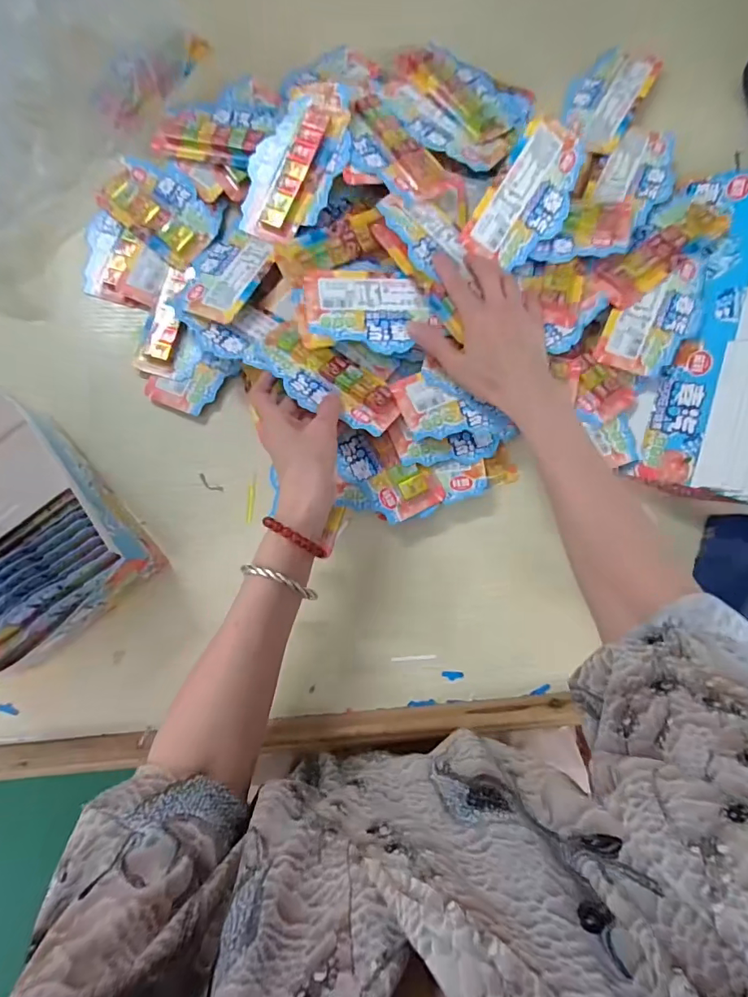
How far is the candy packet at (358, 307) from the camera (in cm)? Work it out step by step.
Edge pixels: (300, 301), (431, 316)
Real size ≈ 12.2 cm
Apparent size = √((431 - 300)² + (316 - 301)²) = 132 px
Focal length ≈ 470 px
Depth = focal length · real size / apparent size = 470 · 12.2 / 132 = 43.4 cm
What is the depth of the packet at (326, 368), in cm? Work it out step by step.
Edge pixels: (266, 336), (397, 419)
Real size ≈ 14.3 cm
Apparent size = √((397 - 266)² + (419 - 336)²) = 155 px
Depth = focal length · real size / apparent size = 470 · 14.3 / 155 = 43.4 cm
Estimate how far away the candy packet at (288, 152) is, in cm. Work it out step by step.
Edge pixels: (336, 82), (261, 238)
Real size ≈ 17.3 cm
Apparent size = √((336 - 261)² + (238 - 82)²) = 173 px
Depth = focal length · real size / apparent size = 470 · 17.3 / 173 = 47.0 cm
